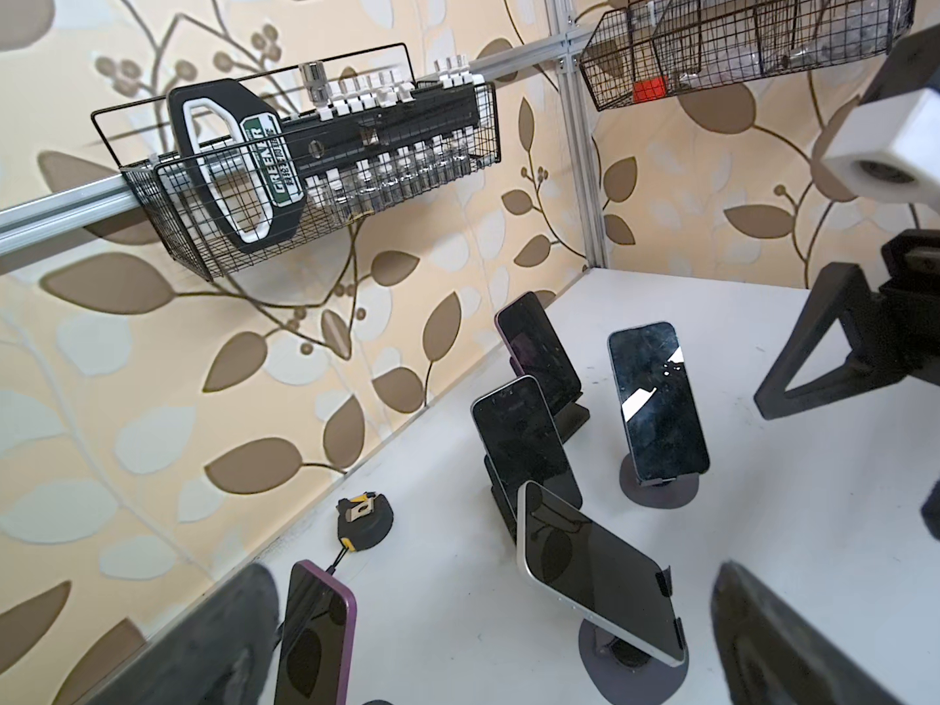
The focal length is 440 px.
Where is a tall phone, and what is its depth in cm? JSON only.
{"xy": [648, 359], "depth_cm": 45.7}
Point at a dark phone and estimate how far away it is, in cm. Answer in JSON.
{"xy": [525, 329], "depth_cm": 55.6}
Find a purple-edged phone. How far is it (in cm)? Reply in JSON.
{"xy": [315, 657], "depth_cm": 29.6}
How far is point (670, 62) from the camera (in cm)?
63.1
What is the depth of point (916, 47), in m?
0.145
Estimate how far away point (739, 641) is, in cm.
8.3
